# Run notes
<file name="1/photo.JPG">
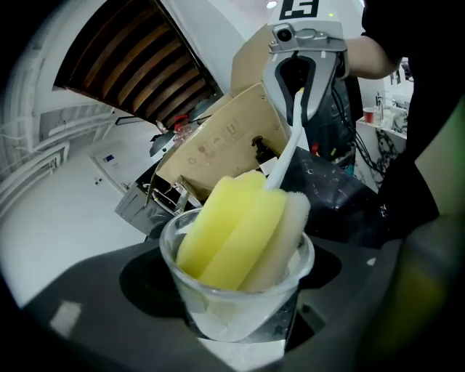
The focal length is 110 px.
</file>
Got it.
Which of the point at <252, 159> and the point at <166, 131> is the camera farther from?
point at <166, 131>

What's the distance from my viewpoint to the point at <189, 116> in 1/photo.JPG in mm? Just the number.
1183

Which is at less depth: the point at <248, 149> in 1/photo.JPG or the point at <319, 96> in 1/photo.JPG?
point at <319, 96> in 1/photo.JPG

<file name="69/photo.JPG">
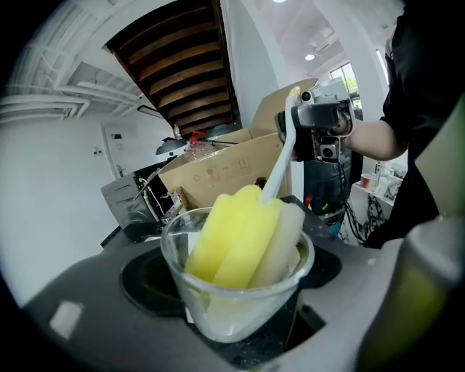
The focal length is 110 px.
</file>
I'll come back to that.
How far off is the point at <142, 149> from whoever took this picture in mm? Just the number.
2263

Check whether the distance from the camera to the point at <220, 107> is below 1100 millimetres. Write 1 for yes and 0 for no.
0

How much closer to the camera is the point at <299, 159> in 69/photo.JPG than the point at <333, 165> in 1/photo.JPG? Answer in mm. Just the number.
80

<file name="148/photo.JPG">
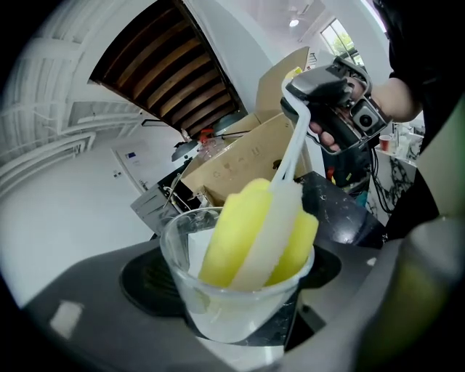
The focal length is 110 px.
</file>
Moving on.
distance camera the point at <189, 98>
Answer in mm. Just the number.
1465

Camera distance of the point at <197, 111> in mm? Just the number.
1839

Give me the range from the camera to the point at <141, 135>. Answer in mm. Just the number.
2317

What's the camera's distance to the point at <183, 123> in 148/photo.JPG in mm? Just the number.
1945

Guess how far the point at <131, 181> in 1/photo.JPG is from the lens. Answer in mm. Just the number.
1900

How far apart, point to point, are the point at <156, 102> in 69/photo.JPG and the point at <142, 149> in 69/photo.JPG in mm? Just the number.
1555

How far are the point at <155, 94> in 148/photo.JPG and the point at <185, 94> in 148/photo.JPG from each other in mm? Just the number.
446

